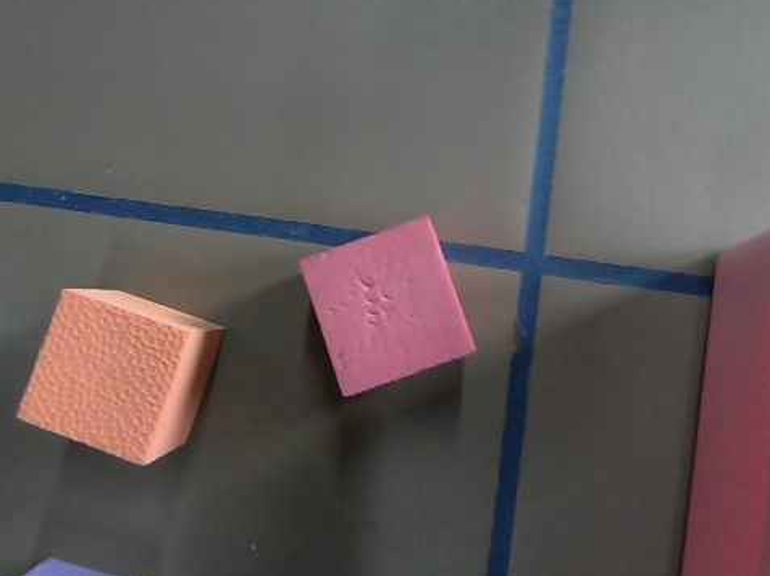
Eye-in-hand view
Would the block at pixel (385,297) go between two walls 100 mm apart?
[A] No [B] Yes
B

